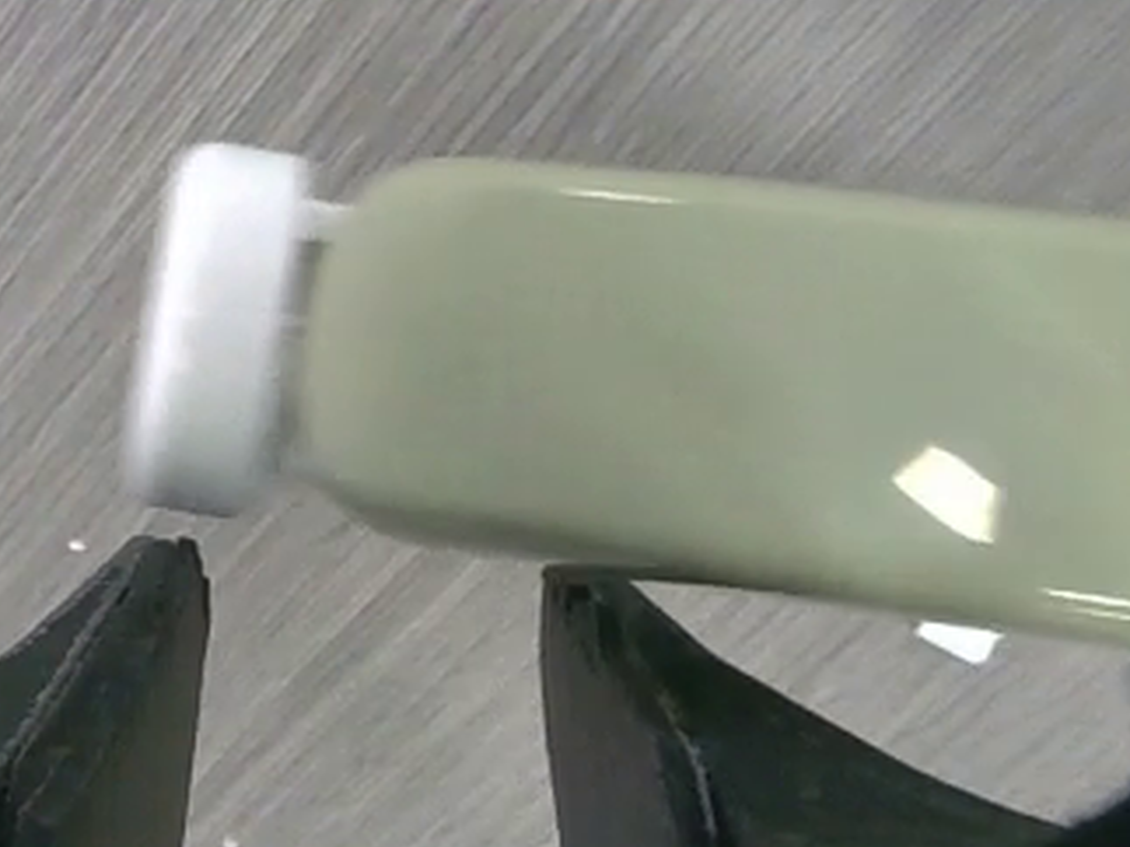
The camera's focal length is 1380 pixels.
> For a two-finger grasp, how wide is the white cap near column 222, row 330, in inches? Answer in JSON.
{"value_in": 0.4}
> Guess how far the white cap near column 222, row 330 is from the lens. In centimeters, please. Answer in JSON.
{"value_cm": 9.9}
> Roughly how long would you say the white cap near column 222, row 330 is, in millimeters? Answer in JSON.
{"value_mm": 28}
